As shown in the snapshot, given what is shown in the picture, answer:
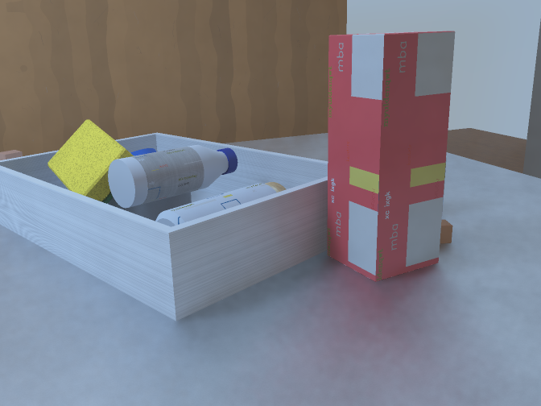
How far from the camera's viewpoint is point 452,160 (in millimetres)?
933

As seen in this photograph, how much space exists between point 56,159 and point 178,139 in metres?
0.204

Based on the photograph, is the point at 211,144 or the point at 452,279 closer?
the point at 452,279

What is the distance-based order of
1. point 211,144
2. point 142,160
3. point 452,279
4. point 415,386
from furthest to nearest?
point 211,144 > point 142,160 > point 452,279 > point 415,386

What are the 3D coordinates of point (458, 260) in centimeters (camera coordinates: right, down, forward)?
(18.2, 5.6, 53.6)

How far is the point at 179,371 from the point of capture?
1.207 ft

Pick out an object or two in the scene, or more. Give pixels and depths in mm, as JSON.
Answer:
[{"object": "sponge", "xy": [88, 162], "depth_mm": 591}, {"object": "box", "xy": [387, 149], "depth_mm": 461}, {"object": "bottle", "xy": [167, 173], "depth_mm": 557}]

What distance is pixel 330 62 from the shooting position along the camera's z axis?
1.624 ft

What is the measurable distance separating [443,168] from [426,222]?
0.169 ft

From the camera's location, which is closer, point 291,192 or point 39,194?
point 291,192

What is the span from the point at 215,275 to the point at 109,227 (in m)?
0.104

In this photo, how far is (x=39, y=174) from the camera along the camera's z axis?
2.320 ft

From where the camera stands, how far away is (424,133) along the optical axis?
1.569 feet

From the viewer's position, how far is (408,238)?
501 mm

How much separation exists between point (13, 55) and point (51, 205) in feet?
2.078

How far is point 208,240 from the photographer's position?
442mm

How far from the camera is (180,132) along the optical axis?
47.45 inches

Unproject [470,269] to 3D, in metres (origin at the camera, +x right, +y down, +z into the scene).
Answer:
(0.186, 0.062, 0.516)
